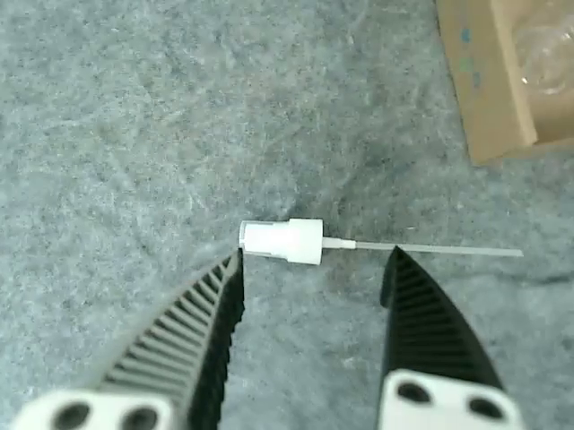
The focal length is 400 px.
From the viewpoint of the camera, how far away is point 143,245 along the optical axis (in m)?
0.205

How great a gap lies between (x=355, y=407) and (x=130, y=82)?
0.650 feet

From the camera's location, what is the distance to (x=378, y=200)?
0.200 m

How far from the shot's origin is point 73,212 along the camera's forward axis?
0.678 feet

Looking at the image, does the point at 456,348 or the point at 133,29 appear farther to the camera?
the point at 133,29

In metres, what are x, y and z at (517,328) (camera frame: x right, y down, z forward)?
(0.112, 0.054, 0.196)

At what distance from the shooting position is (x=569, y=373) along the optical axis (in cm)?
19.5

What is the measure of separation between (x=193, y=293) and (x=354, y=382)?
0.124m

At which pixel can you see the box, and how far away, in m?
[489,81], 0.172 m

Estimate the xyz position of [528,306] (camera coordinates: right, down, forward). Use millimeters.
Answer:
(117, 43, 196)

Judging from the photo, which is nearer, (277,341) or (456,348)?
(456,348)

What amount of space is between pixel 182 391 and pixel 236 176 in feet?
0.448

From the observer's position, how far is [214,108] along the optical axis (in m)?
0.206

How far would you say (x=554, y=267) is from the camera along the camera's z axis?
7.72 inches

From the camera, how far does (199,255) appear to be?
0.203 meters

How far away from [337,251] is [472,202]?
0.070 meters

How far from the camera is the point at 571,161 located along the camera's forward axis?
0.197 m
